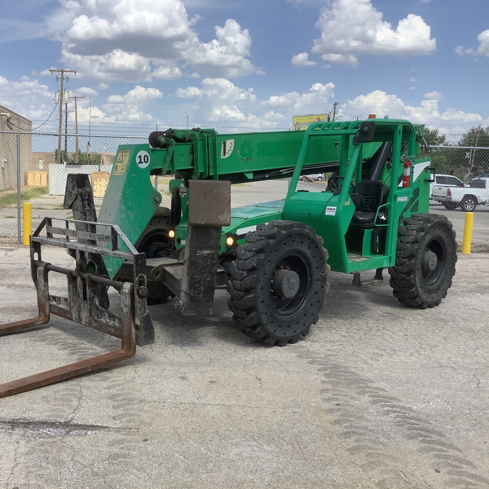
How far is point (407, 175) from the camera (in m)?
6.902
